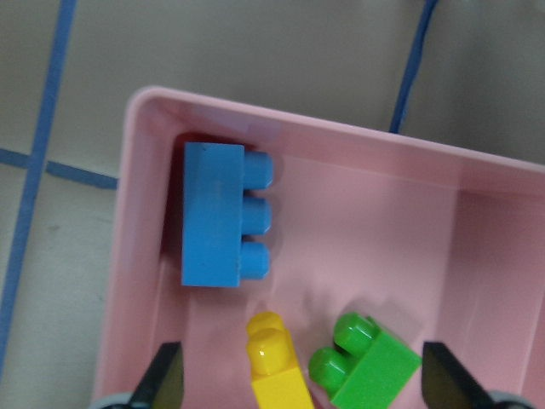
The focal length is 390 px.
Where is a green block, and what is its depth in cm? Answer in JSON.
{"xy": [362, 374], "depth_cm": 31.4}
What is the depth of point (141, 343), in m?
0.295
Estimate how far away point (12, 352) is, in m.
0.329
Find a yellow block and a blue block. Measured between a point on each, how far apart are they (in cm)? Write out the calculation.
Yellow block: at (278, 385), depth ≈ 26.4 cm
Blue block: at (220, 170), depth ≈ 27.5 cm
Gap across the image ≈ 15.0 cm
Depth gap = 27.5 − 26.4 = 1.1 cm
Distance = √(gap across the image² + depth gap²) = √(15.0² + 1.1²) = 15.0 cm
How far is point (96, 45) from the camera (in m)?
0.315
